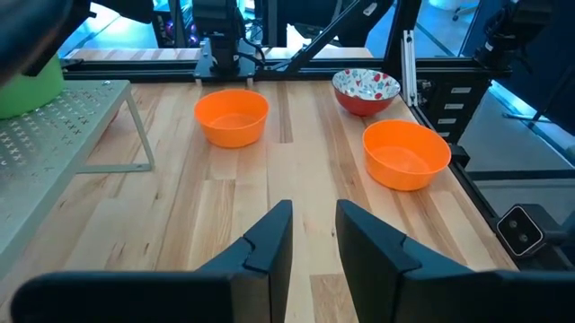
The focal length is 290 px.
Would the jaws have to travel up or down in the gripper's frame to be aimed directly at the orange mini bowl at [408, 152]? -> Shift down.
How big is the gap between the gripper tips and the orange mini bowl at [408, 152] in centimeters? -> Roughly 39.1 cm.
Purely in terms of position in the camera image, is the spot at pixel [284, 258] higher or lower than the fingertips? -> The spot at pixel [284, 258] is lower in the camera image.
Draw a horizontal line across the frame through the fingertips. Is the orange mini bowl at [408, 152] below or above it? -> The orange mini bowl at [408, 152] appears above the fingertips in the frame.
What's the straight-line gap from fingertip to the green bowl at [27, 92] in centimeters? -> About 31.2 cm from the green bowl at [27, 92].
